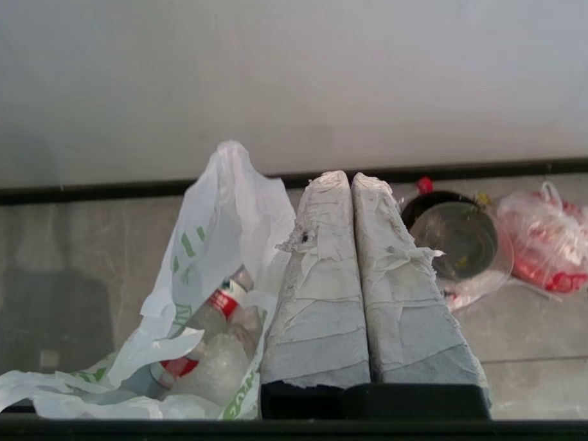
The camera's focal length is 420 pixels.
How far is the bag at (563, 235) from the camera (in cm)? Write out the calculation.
True size ~ 18.8 cm
Endpoints: (545, 182), (582, 287)
Size in the image = sqrt((582 - 545)**2 + (287 - 182)**2) = 111 px
Depth = focal length * true size / size in the image = 420 * 18.8 / 111 = 71.1 cm
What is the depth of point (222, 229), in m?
0.507
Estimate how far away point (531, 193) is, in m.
0.747
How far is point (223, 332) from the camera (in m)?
0.686
